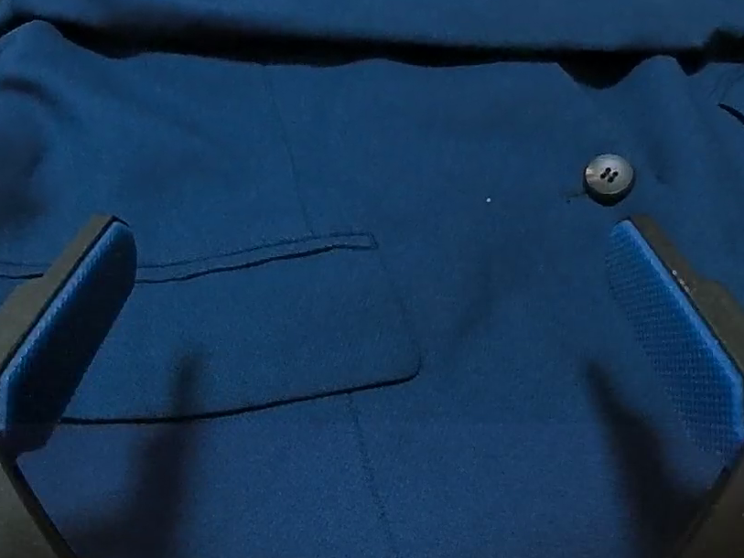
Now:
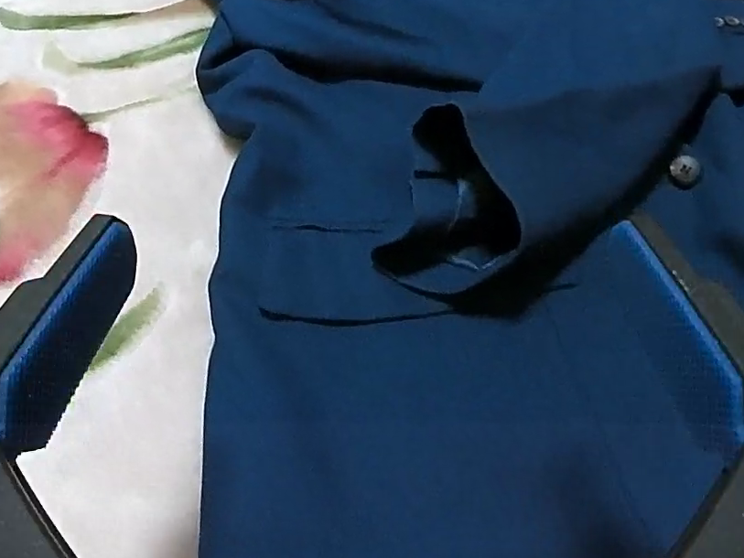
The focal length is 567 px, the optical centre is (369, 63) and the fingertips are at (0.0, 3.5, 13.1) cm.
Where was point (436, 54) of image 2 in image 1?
[248, 7]
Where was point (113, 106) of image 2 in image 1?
out of view
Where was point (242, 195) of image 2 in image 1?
out of view
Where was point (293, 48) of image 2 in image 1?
[72, 16]
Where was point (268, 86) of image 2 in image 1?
[18, 71]
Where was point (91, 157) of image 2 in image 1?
out of view
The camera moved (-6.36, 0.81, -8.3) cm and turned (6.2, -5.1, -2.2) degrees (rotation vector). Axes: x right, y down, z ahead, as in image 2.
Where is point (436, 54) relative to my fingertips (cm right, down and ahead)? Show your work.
In image 1: (248, 7)
Lens distortion: small
With the camera's turn undone = (248, 7) rotated by (-6.2, 5.1, 2.2) degrees = (301, 65)
Disparity in x = 301 - 436 = -135 px
Pixels from centre = 301 - 369 = -68 px
Depth = (focal length * move right - pixels from centre * move ahead) / disparity = (567 * (-6.36) - (-68) * (-8.3)) / (-135) = (-3606.12 - 564.4) / (-135) = -4170.52 / (-135) = 30.9 cm
Right of the camera = (x - centre x) * depth / focal length = (436 - 369) * 30.9 / 567 = 3.7 cm
Down from the camera = (y - centre y) * depth / focal length = (54 - 63) * 30.9 / 567 = -0.5 cm
Offset = (right, down, depth) - fingertips = (3.7, -0.5, 30.9) - (0.0, 3.5, 13.1) = (3.7, -4.0, 17.8) cm
Between the fingers? no
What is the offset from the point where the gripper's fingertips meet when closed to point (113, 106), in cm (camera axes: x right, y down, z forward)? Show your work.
In image 1: out of view, so can't triangulate
Depth by eye ≈ 29.1 cm
Right of the camera ≈ -14.2 cm
Down from the camera ≈ 2.4 cm
Offset = (right, down, depth) - fingertips = (-14.2, 2.4, 29.1) - (0.0, 3.5, 13.1) = (-14.2, -1.1, 16.0) cm
Between the fingers? no
